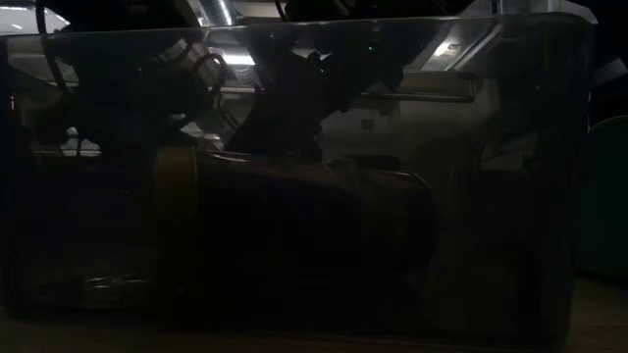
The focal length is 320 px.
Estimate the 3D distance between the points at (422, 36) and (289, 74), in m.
0.168
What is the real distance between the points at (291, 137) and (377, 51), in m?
0.135
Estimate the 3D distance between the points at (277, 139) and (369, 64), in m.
0.133
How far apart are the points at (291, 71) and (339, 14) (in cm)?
12.6
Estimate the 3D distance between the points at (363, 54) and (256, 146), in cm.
15.7
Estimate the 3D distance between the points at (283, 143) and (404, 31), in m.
0.184
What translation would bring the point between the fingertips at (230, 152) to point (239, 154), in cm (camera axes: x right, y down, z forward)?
1.1, 0.2, 0.2
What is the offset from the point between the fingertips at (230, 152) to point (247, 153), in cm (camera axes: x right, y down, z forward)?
1.9, 0.1, 0.1
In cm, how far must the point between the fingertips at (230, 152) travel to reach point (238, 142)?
2.0
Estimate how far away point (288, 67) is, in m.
0.277
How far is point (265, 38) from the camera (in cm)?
29.1
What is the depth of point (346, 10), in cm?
36.5
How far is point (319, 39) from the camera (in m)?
0.369
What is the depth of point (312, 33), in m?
0.373
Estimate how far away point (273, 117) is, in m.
0.335
